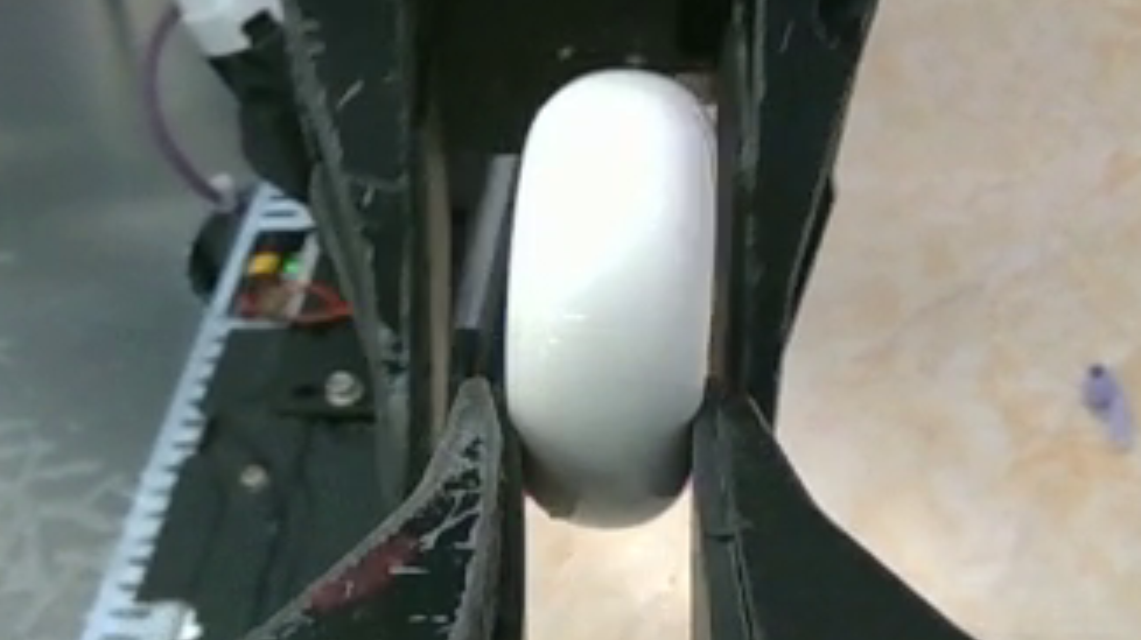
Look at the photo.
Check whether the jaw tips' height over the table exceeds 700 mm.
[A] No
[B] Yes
[A]
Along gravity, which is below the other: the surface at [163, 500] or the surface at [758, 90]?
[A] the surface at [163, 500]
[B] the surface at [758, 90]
[A]
